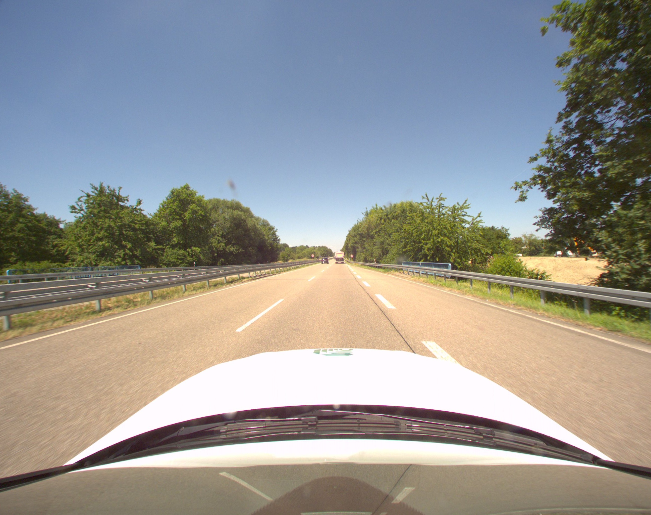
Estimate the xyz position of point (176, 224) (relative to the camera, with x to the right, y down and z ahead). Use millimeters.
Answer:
(-22279, -4590, 35446)

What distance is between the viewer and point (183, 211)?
37.1m

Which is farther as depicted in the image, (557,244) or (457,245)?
(457,245)

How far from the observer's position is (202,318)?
250 inches

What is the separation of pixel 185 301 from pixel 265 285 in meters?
5.59

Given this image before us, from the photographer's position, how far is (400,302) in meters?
8.49

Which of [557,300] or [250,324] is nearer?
[250,324]

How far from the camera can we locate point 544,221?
10670mm

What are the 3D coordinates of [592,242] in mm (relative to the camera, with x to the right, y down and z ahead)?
(9810, -515, 9089)

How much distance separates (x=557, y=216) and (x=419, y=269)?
380 inches

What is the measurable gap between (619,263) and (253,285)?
1441 cm

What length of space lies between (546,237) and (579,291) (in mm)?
4875

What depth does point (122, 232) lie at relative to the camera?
2991 cm

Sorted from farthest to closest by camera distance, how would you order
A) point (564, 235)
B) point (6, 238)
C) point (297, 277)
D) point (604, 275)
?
point (6, 238) > point (297, 277) > point (564, 235) > point (604, 275)

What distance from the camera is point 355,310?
23.6 ft

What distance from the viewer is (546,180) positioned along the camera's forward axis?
9951 mm

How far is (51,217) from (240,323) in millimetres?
70505

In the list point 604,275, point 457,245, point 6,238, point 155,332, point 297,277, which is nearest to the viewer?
point 155,332

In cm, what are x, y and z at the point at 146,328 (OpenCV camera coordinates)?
(-415, 160, 551)

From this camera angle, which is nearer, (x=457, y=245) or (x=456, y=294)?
(x=456, y=294)

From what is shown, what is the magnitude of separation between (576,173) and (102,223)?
4021 centimetres

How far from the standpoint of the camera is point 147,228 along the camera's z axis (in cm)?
3433

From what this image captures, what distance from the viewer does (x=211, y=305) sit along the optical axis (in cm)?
827
